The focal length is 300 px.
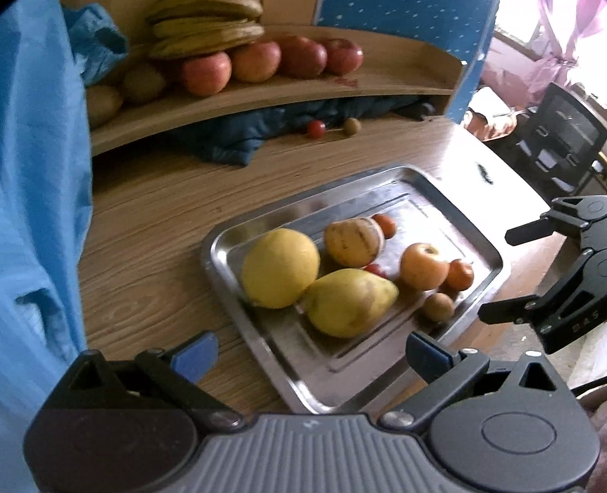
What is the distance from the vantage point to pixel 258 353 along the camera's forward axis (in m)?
0.20

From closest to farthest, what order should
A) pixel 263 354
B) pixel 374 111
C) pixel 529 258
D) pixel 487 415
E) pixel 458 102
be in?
1. pixel 487 415
2. pixel 263 354
3. pixel 529 258
4. pixel 374 111
5. pixel 458 102

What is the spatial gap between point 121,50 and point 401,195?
1.230 feet

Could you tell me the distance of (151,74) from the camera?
0.26m

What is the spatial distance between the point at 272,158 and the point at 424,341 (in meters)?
0.29

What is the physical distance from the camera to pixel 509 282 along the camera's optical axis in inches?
11.37

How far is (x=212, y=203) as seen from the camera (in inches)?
11.55

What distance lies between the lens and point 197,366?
11.3 cm

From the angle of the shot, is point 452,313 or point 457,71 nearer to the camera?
point 452,313

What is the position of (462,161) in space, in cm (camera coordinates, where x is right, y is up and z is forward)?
(26.6, 14.6, 43.1)

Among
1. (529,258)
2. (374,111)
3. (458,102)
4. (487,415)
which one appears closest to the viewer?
(487,415)

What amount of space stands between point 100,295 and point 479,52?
2.708 ft

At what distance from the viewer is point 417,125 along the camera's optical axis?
18.84 inches

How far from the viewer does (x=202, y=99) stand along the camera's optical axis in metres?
0.30

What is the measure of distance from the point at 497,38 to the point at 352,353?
9.443 feet

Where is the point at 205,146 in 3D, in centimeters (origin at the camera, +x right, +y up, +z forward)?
(-11.7, 11.9, 32.3)

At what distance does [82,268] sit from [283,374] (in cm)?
21.2

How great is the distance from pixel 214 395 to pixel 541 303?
0.23m

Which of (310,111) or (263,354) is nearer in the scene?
(263,354)

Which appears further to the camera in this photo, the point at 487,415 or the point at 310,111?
the point at 310,111

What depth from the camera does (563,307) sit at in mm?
128

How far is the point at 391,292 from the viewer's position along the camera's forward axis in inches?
8.56

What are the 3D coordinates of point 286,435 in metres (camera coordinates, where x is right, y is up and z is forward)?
(-0.004, -0.038, 0.050)
